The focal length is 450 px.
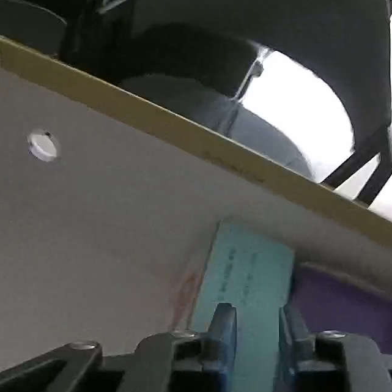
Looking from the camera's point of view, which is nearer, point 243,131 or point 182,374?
point 182,374

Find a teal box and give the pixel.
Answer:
(248,286)

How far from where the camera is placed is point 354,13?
28.40 inches

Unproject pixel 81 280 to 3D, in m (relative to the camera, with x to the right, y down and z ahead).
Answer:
(-0.059, 0.043, 0.227)

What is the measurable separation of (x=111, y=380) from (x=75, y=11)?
660mm

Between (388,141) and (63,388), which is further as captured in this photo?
(388,141)

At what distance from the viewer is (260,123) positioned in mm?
916

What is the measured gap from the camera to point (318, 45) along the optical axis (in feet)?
2.474

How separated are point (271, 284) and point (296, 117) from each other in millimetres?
1645

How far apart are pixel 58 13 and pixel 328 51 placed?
592 mm

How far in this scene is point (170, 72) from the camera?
946mm

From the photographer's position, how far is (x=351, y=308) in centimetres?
17.4

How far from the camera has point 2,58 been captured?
17.4 cm

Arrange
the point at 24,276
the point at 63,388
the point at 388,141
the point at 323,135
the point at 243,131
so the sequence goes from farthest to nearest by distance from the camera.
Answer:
the point at 323,135 → the point at 243,131 → the point at 388,141 → the point at 24,276 → the point at 63,388

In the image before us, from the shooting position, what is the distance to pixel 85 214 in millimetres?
227

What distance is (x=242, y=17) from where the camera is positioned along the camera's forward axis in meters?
0.749

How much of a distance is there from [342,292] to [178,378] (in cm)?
11.2

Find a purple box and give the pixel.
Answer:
(346, 316)

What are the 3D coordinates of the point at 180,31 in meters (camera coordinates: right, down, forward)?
(-0.037, -0.323, 0.866)
